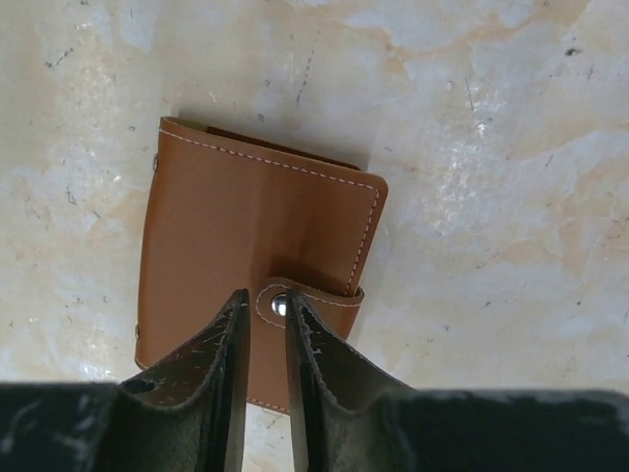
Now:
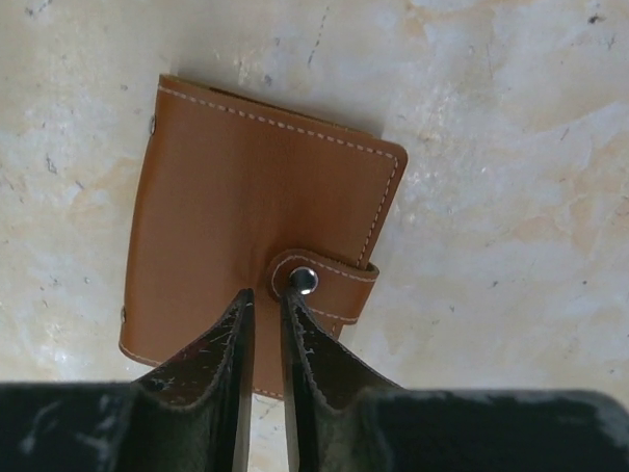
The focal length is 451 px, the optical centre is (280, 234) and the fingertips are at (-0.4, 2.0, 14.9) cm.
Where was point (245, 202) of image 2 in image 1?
[241, 231]
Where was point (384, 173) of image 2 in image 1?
[366, 203]
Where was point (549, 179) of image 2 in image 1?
[536, 204]
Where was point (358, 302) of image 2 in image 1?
[345, 325]
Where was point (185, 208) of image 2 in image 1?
[188, 236]
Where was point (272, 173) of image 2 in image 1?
[265, 204]
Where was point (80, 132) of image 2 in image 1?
[95, 168]
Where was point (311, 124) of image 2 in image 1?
[295, 159]
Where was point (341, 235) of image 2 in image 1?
[330, 261]
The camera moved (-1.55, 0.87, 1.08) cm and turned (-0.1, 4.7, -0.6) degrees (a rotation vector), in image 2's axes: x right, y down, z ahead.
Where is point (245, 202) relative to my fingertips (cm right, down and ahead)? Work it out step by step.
Same point in image 1: (241, 231)
Lens distortion: small
With the camera's turn undone = (241, 231) rotated by (0.1, -4.7, 0.6) degrees = (203, 230)
Shift in x = 203 - 245 = -42 px
Pixels from centre = 203 - 280 = -77 px
Depth = (focal length * move right - pixels from centre * move ahead) / shift = (451 * (-1.55) - (-77) * 1.08) / (-42) = (-699.05 - (-83.16)) / (-42) = -615.89 / (-42) = 14.7 cm
Right of the camera = (x - centre x) * depth / focal length = (245 - 280) * 14.7 / 451 = -1.1 cm
Down from the camera = (y - centre y) * depth / focal length = (202 - 234) * 14.7 / 451 = -1.0 cm
From the fingertips = (right, down, depth) - fingertips = (-1.1, -1.0, 14.7) - (-0.4, 2.0, 14.9) = (-0.7, -3.0, -0.2) cm
Would closing now pinch that exact spot? no
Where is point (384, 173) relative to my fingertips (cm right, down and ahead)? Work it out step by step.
Same point in image 1: (366, 203)
Lens distortion: small
With the camera's turn undone = (366, 203) rotated by (0.1, -4.7, 0.6) degrees = (328, 203)
Shift in x = 328 - 384 = -56 px
Pixels from centre = 328 - 280 = 48 px
Depth = (focal length * move right - pixels from centre * move ahead) / shift = (451 * (-1.55) - 48 * 1.08) / (-56) = (-699.05 - 51.84) / (-56) = -750.89 / (-56) = 13.4 cm
Right of the camera = (x - centre x) * depth / focal length = (384 - 280) * 13.4 / 451 = 3.1 cm
Down from the camera = (y - centre y) * depth / focal length = (173 - 234) * 13.4 / 451 = -1.8 cm
From the fingertips = (right, down, depth) - fingertips = (3.1, -1.8, 13.4) - (-0.4, 2.0, 14.9) = (3.5, -3.8, -1.5) cm
Would closing now pinch that exact spot? no
